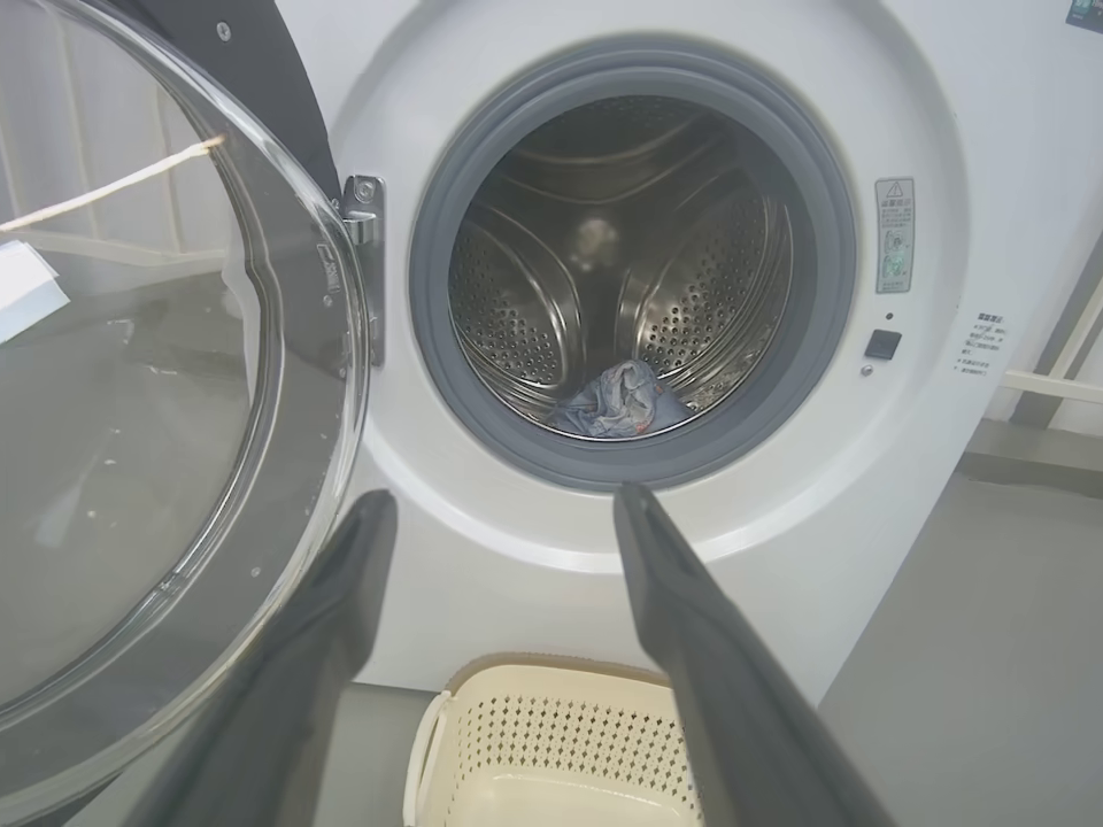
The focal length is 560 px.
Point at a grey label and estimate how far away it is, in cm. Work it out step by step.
Pixel: (895, 236)
Edge pixels: (894, 178), (894, 293)
Span in the image = 293 - 178 = 115 px
True span ≈ 7.9 cm
Distance = focal length * true span / span in the image = 560 * 7.9 / 115 = 38.5 cm
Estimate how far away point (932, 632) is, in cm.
75.1
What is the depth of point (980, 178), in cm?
34.4
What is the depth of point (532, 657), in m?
0.49
